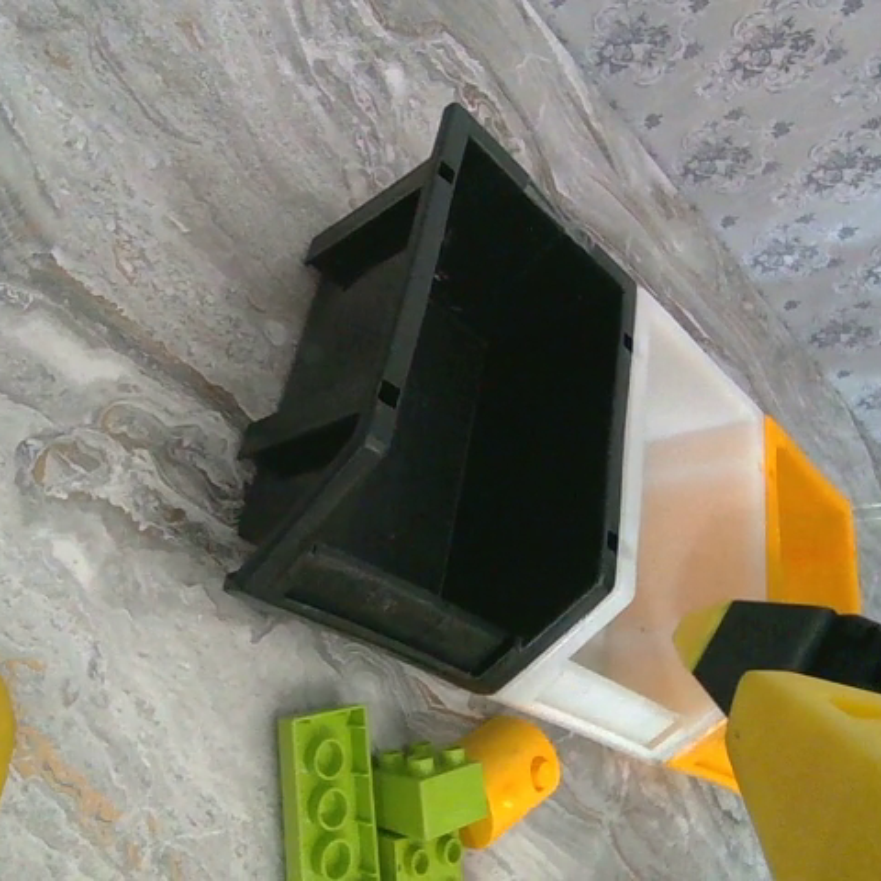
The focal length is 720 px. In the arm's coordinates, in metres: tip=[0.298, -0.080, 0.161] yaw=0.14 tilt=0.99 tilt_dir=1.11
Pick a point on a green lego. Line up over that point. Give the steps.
Green lego: at (329, 799)
Going straight down, the gripper lands at: (28, 694)
Error right in the picture ≈ 0.100 m
Error up in the picture ≈ -0.035 m
Picture right, in the arm's axes = (cos(yaw), sin(yaw)) = (cos(0.14), sin(0.14)) = (0.990, 0.140)
Picture up, in the arm's axes = (-sin(yaw), cos(yaw)) = (-0.140, 0.990)
Move = error right * picture right + error up * picture up = 0.100 * (0.990, 0.140) + (-0.035) * (-0.140, 0.990) = (0.104, -0.021) m
Target = tip + move = (0.298, -0.080) + (0.104, -0.021) = (0.402, -0.101) m
Distance to move = sqrt(0.104^2 + (-0.021)^2) = 0.106 m
Lined up before the move (within 0.02 m)? 0.106 >= 0.02, so no
